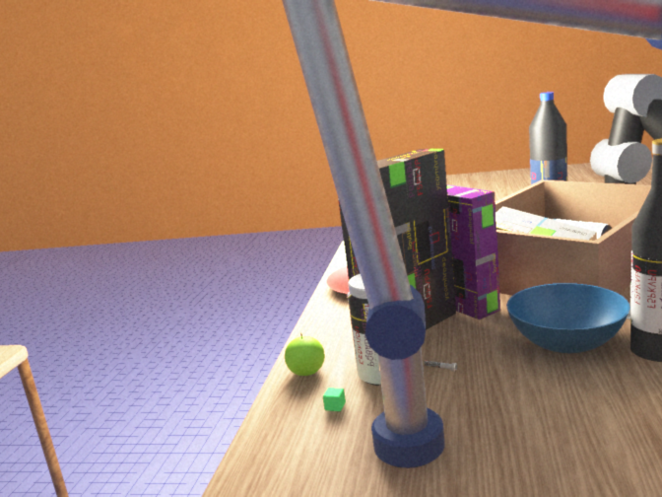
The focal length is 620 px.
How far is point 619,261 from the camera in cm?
106.6

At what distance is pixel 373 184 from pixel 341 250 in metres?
0.902

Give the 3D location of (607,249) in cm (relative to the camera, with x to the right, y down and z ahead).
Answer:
(45.8, 0.2, 102.2)

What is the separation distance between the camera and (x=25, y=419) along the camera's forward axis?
2.199 metres

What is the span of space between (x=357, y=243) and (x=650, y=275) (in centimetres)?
43.8

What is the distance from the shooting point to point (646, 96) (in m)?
1.381

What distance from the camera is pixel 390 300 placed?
0.665 meters

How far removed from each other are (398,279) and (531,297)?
0.427 meters

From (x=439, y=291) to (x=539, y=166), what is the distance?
623mm

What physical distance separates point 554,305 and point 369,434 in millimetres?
408

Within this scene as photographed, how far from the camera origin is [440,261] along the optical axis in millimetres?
1047

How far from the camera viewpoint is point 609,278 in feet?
3.423

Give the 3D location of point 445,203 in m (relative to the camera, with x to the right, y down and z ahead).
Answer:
(0.191, -0.075, 1.033)

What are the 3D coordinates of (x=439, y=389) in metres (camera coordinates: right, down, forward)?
(0.152, 0.195, 0.864)

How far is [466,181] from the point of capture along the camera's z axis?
2101 mm

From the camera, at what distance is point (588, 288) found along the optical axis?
3.230 feet

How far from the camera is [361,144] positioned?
62.4 cm

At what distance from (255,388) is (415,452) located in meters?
1.561
